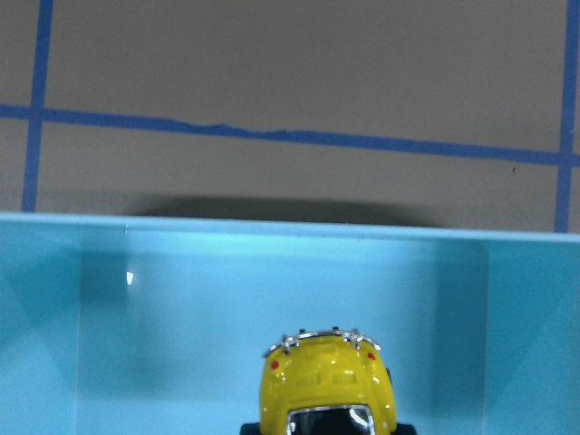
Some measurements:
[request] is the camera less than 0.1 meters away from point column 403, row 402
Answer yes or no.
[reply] No
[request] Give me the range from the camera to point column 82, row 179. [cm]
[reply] Depth: 31.1 centimeters.
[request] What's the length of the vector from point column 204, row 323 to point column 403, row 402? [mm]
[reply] Around 159 millimeters, point to point.
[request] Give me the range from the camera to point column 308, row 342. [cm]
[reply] It's about 14.5 centimeters away.
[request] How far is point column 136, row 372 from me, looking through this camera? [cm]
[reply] 30.7 centimeters.
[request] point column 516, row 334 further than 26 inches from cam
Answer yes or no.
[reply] No
